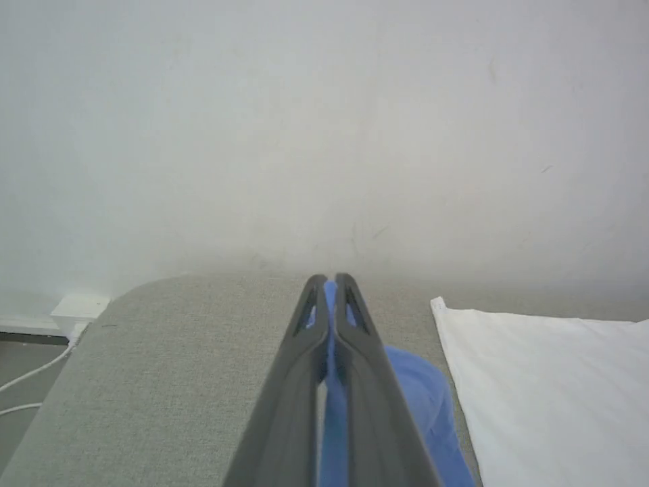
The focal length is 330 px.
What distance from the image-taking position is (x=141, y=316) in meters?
0.393

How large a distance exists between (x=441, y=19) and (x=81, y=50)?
14.90 inches

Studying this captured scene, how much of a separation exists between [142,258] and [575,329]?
0.633 m

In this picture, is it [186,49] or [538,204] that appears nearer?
[186,49]

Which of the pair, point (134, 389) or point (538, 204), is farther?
point (538, 204)

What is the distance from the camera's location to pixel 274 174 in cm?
43.8

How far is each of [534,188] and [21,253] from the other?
2.650 ft

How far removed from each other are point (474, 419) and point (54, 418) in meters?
0.372

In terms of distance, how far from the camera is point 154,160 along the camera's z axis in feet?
1.442

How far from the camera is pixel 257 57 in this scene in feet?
1.136

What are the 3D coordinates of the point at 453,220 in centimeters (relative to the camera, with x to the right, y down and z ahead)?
(18.2, -3.2, 46.2)

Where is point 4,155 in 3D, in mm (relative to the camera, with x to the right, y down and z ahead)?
(-430, -119, 448)

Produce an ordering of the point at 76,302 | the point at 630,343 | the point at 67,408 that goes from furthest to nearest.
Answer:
the point at 76,302 → the point at 630,343 → the point at 67,408

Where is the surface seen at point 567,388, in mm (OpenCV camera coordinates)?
(243, 146, 318)

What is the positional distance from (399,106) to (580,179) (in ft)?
0.845

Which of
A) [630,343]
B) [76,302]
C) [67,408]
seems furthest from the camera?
[76,302]

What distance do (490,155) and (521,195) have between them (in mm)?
81

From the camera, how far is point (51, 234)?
0.540 metres

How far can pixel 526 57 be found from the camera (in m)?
0.320

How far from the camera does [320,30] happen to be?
1.063 feet

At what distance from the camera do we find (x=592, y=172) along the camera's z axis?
0.394m

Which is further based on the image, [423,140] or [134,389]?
[423,140]

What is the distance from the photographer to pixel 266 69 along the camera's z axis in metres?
0.353
